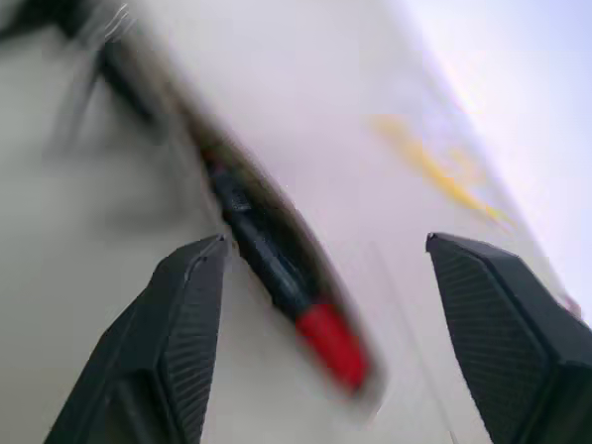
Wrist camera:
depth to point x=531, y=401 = 6.2 centimeters
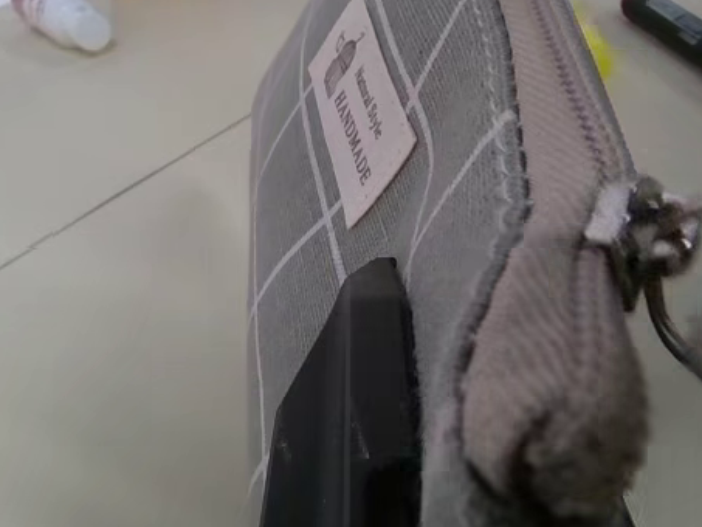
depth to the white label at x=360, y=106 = 13.6 centimeters
